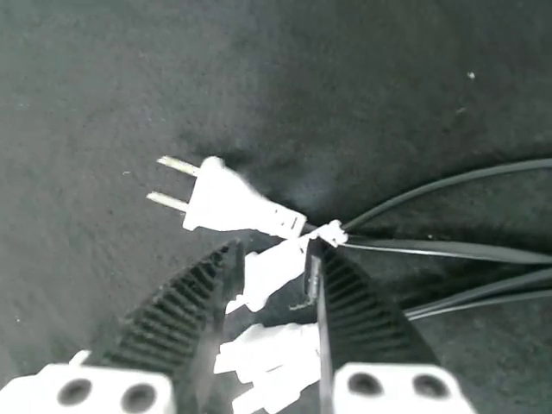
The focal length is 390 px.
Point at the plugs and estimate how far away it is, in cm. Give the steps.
Pixel: (228, 203)
Edges: (224, 231), (230, 168)
Span in pixels = sqrt((230 - 224)^2 + (231 - 168)^2) = 63 px
Real span: about 2.3 cm
Distance from the camera = focal length * real span / span in pixels = 390 * 2.3 / 63 = 14.2 cm
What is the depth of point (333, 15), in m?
0.113
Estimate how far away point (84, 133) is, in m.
0.155
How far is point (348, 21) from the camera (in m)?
0.112
